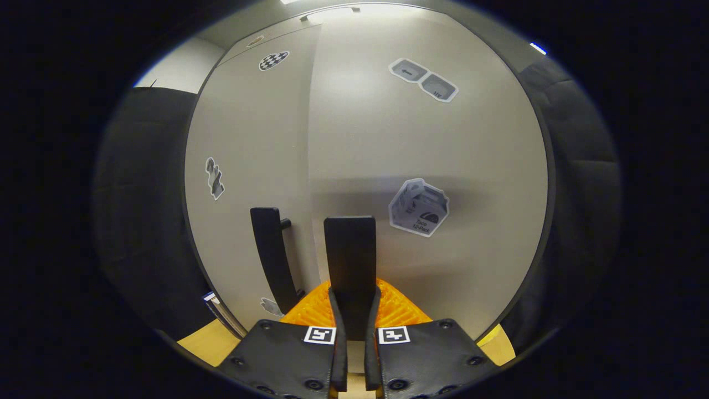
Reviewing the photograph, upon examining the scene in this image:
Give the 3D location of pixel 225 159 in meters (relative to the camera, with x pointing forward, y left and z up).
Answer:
(0.171, 0.161, 0.062)

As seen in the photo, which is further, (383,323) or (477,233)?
(477,233)

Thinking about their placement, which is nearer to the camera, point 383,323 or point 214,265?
point 383,323

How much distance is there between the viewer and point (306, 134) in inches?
6.01

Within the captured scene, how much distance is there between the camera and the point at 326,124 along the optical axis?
0.142 metres

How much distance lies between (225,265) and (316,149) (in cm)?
23.3

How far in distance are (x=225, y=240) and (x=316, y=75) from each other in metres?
0.255

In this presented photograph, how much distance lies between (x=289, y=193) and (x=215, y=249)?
0.574ft

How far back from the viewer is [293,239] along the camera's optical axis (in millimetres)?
173

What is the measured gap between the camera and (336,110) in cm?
13.9

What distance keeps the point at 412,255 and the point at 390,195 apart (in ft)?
0.209

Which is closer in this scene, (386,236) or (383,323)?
(383,323)

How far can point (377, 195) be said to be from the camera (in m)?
0.144

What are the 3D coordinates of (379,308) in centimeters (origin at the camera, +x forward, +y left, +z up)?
(9.2, -1.5, -7.4)

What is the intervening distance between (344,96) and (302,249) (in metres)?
0.175

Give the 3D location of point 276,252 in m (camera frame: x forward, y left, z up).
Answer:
(0.135, 0.067, -0.047)

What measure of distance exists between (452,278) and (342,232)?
12.9 cm

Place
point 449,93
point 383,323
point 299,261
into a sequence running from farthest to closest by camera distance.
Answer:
1. point 299,261
2. point 449,93
3. point 383,323

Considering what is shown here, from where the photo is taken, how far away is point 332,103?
0.139 meters

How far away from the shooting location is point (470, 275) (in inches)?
5.59

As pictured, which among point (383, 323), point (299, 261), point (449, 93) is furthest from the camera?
point (299, 261)

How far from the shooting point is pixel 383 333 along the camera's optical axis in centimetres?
6.2

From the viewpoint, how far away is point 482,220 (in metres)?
0.134
